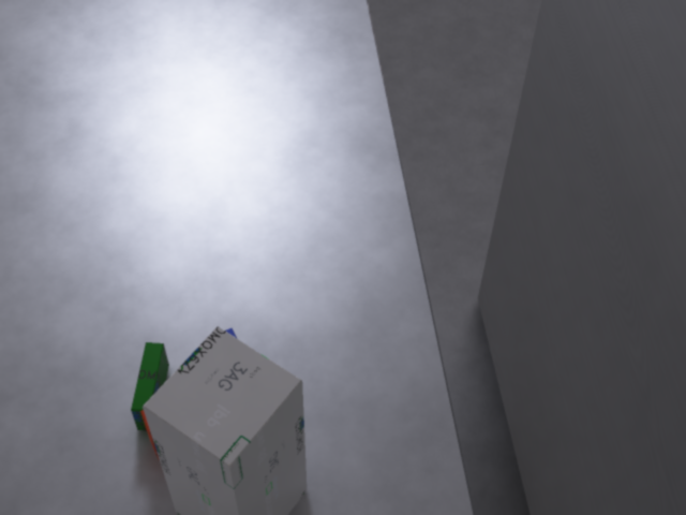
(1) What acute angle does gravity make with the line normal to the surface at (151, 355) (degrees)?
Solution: about 0 deg
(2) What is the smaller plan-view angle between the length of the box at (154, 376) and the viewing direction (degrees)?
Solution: about 3 deg
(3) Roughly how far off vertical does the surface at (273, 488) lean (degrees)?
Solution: about 0 deg
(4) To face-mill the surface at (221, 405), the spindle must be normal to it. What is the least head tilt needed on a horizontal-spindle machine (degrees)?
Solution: about 90 deg
